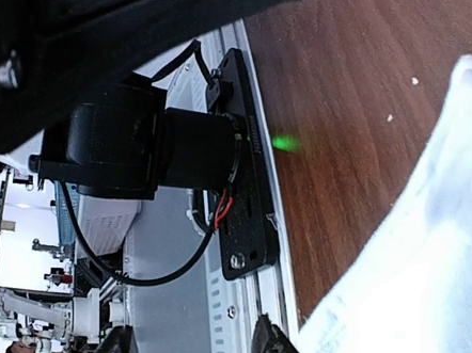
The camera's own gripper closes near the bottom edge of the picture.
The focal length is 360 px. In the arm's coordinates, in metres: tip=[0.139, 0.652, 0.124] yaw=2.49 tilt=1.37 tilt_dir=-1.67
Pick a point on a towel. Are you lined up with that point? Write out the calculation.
Towel: at (420, 327)
Where the gripper would land if lowered vertically: (401, 322)
Offset right in the picture ≈ 0.009 m
Offset up in the picture ≈ -0.005 m
Picture right, in the arm's axes = (cos(yaw), sin(yaw)) = (cos(2.49), sin(2.49)) = (-0.795, 0.606)
Picture up, in the arm's axes = (-sin(yaw), cos(yaw)) = (-0.606, -0.795)
Move = offset right · picture right + offset up · picture up = 0.009 · (-0.795, 0.606) + (-0.005) · (-0.606, -0.795) = (-0.004, 0.009) m
Goal = tip + move = (0.139, 0.652) + (-0.004, 0.009) = (0.135, 0.661) m
Length of the move = √((-0.004)² + 0.009²) = 0.010 m
Lined up (within 0.02 m)? 0.010 < 0.02, so yes
